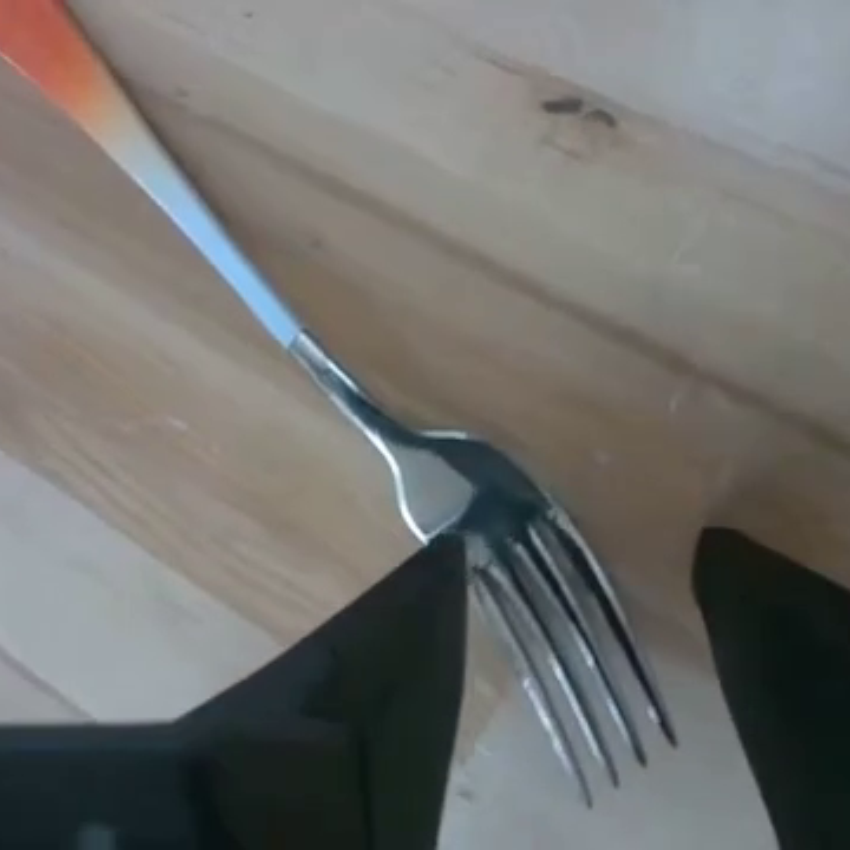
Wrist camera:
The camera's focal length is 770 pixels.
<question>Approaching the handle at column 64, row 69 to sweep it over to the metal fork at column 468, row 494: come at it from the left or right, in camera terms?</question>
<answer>Left.</answer>
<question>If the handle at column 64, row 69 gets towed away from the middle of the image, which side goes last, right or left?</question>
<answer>Right.</answer>
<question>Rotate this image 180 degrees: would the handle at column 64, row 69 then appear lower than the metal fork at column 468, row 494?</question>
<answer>Yes.</answer>
